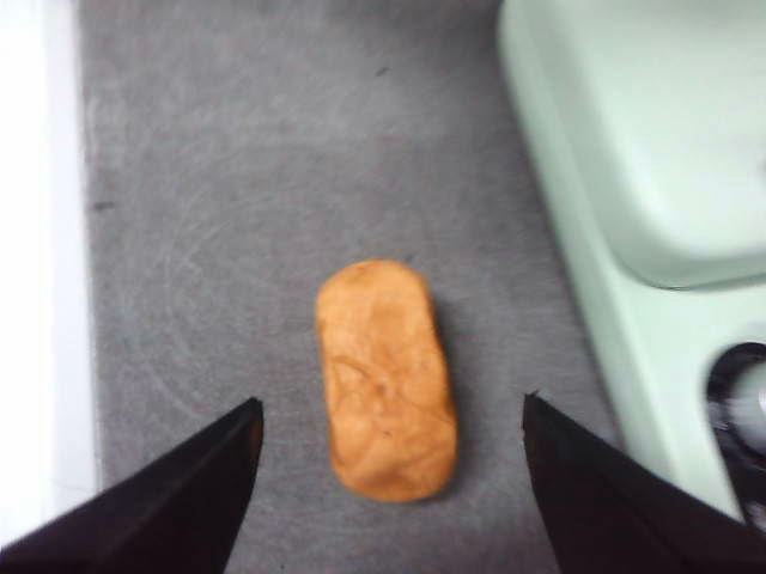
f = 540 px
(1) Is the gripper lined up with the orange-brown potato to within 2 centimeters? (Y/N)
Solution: N
